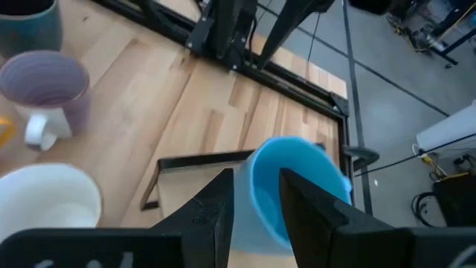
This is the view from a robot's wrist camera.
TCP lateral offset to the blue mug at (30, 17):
left: 272 mm
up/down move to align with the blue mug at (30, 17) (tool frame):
up: 90 mm
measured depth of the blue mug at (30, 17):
303 mm
